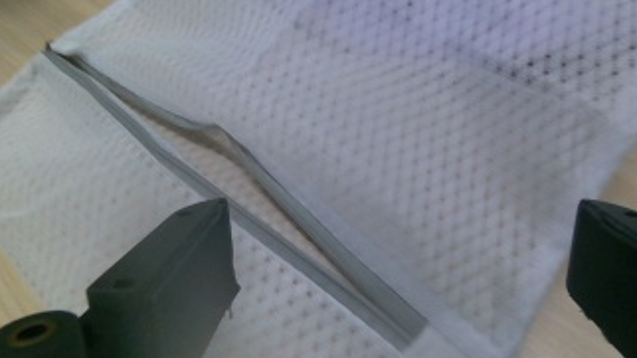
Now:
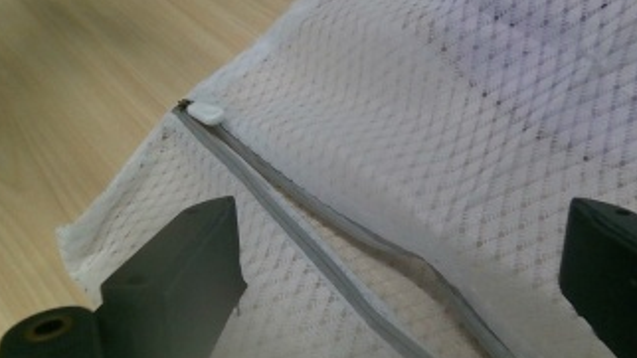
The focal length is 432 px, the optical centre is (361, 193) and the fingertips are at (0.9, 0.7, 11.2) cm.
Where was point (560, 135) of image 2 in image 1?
[314, 25]
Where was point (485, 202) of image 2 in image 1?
[255, 75]
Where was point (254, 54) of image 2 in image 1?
[115, 8]
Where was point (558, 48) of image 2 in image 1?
out of view
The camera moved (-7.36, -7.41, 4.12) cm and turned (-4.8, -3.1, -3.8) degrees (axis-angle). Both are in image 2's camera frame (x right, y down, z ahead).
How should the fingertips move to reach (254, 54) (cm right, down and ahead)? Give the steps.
Same point in image 1: (115, 8)
Lens distortion: small
With the camera's turn undone = (115, 8) rotated by (4.8, 3.1, 3.8) degrees = (150, -46)
Disparity in x = 150 - 254 = -104 px
Pixels from centre = 150 - 361 = -211 px
Depth = (focal length * move right - pixels from centre * move ahead) / disparity = (432 * (-7.36) - (-211) * 4.12) / (-104) = (-3179.52 - (-869.32)) / (-104) = -2310.2 / (-104) = 22.2 cm
Right of the camera = (x - centre x) * depth / focal length = (254 - 361) * 22.2 / 432 = -5.5 cm
Down from the camera = (y - centre y) * depth / focal length = (54 - 193) * 22.2 / 432 = -7.1 cm
Offset = (right, down, depth) - fingertips = (-5.5, -7.1, 22.2) - (0.9, 0.7, 11.2) = (-6.4, -7.8, 11.0) cm
Between the fingers? no
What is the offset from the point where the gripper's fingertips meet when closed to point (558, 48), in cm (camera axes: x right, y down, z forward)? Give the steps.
Same point in image 1: out of view, so can't triangulate
Depth by eye: about 17.1 cm
Right of the camera = (x - centre x) * depth / focal length = (558 - 361) * 17.1 / 432 = 7.8 cm
Down from the camera = (y - centre y) * depth / focal length = (48 - 193) * 17.1 / 432 = -5.7 cm
Offset = (right, down, depth) - fingertips = (7.8, -5.7, 17.1) - (0.9, 0.7, 11.2) = (6.9, -6.4, 5.9) cm
Between the fingers? no
